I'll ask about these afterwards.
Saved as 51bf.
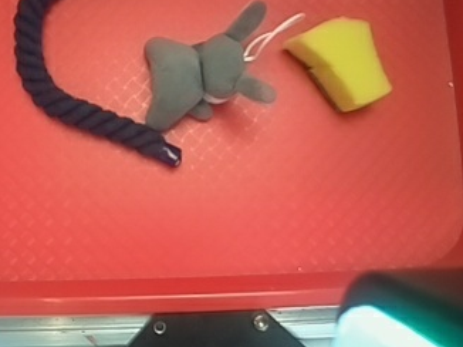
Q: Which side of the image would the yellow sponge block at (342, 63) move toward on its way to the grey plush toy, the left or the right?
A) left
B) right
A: A
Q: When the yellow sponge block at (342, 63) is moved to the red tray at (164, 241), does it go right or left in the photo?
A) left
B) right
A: A
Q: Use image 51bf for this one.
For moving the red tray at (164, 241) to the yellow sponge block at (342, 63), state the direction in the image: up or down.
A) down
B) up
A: B
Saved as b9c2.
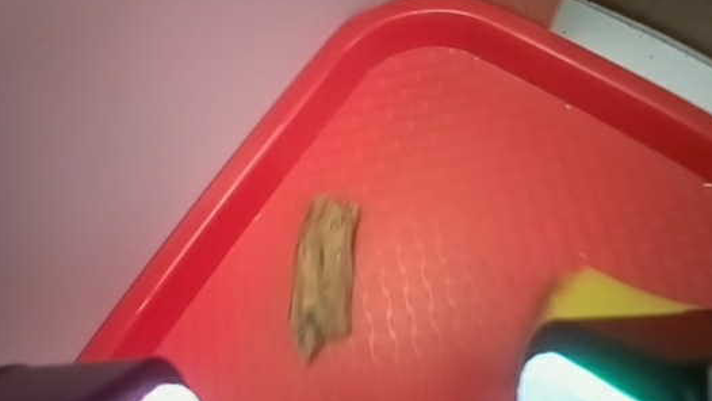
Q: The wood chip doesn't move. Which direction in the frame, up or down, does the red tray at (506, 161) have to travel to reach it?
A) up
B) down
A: B
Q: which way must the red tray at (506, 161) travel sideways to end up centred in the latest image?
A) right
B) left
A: B
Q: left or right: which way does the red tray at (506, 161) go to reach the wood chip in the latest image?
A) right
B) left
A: B
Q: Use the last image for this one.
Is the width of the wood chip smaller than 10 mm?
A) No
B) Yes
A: A
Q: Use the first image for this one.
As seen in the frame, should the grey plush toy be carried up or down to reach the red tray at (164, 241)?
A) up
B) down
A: B
